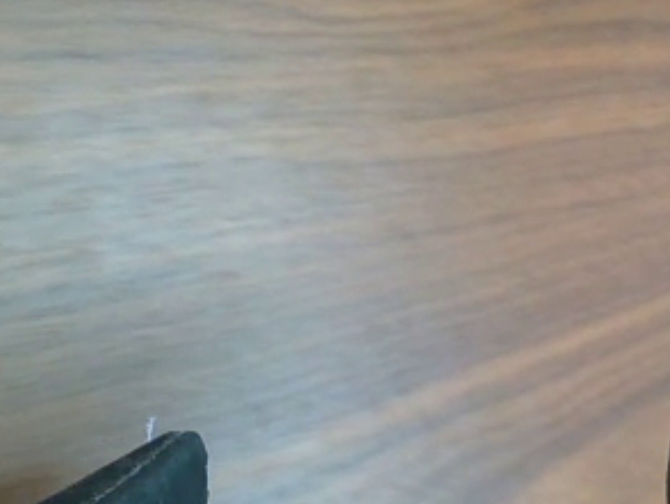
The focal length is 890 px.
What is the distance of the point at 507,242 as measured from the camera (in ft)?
0.89

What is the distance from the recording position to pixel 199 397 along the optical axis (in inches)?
8.89

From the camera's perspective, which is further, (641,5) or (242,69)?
(641,5)

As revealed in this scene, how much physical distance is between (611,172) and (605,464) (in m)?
0.10

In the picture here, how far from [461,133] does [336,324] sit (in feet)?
0.23

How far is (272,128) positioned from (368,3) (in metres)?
0.05

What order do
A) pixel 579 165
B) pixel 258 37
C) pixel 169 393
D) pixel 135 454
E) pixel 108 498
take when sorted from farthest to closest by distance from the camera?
pixel 579 165 → pixel 258 37 → pixel 169 393 → pixel 135 454 → pixel 108 498

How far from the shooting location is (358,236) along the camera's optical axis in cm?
25.0

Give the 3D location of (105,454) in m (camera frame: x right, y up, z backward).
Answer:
(-0.053, -0.047, -0.215)

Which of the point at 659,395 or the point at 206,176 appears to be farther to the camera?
the point at 659,395

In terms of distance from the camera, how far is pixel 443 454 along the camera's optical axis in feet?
0.83

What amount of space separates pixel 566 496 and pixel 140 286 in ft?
0.48

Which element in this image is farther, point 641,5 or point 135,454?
point 641,5

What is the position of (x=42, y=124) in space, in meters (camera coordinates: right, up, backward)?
(-0.066, 0.029, -0.218)

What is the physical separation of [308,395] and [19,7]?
0.11m

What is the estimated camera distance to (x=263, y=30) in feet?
0.80

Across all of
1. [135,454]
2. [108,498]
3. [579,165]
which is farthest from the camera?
[579,165]

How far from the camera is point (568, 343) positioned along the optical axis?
0.911ft

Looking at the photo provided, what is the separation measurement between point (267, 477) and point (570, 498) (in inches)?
4.04

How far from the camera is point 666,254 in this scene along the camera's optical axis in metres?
0.30

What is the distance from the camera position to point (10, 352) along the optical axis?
0.21 m

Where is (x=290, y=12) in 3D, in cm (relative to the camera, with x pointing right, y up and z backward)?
(-1.1, 6.4, -24.8)

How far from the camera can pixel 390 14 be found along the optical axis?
0.26 meters
